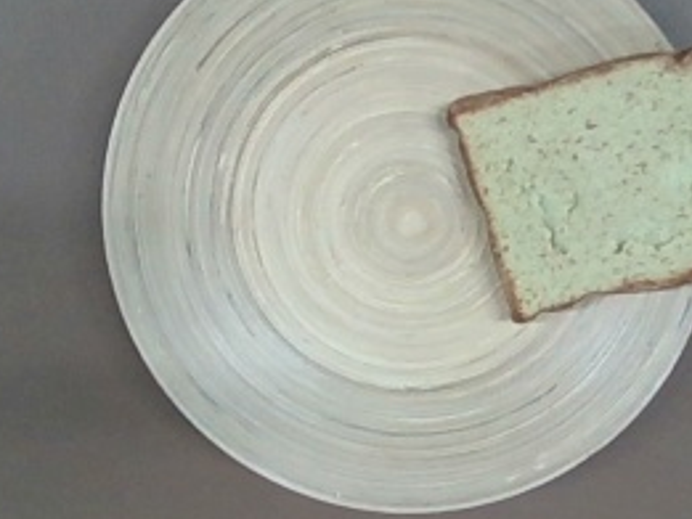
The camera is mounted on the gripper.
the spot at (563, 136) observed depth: 0.485 m
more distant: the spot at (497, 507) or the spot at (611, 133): the spot at (497, 507)
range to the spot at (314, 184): 0.531 m
